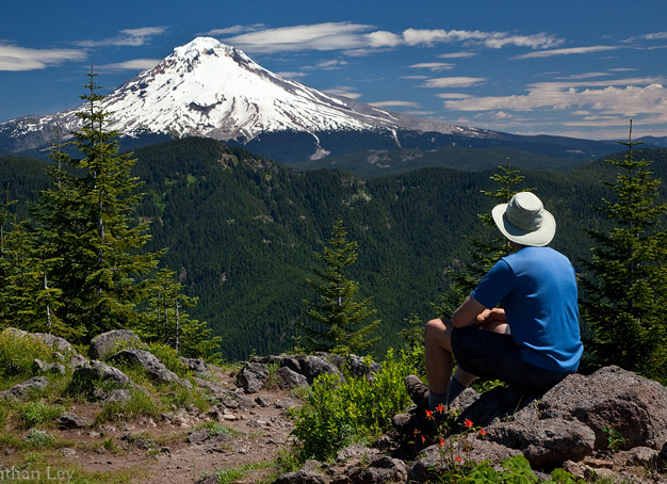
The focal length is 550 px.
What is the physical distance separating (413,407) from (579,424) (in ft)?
6.57

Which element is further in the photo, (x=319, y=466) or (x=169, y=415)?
(x=169, y=415)

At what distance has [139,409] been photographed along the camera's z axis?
7661mm

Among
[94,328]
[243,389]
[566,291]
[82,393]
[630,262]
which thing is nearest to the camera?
[566,291]

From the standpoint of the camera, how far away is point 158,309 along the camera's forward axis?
27619mm

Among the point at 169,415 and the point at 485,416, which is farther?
the point at 169,415

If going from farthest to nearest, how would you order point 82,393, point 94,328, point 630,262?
point 630,262 > point 94,328 > point 82,393

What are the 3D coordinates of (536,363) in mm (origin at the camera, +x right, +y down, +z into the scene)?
(1698, 1012, 4644)

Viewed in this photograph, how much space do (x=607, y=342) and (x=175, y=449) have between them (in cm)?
1633

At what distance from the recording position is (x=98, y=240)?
1661 cm

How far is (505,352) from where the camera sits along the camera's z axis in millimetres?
4647

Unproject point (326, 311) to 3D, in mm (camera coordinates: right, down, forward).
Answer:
(-387, 3801, 29849)

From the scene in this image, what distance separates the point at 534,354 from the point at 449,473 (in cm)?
132

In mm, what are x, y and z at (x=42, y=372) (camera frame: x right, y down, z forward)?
(-4500, 2015, 8351)

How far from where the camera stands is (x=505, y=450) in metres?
4.15

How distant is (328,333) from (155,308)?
8878 mm

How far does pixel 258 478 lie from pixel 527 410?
2.63 m

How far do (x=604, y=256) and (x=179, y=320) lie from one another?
1990 centimetres

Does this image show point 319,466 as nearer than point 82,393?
Yes

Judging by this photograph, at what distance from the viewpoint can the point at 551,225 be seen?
15.9 feet

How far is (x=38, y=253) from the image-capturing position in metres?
17.0

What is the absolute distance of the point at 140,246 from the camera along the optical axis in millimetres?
17421

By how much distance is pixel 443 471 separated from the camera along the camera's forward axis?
13.1ft
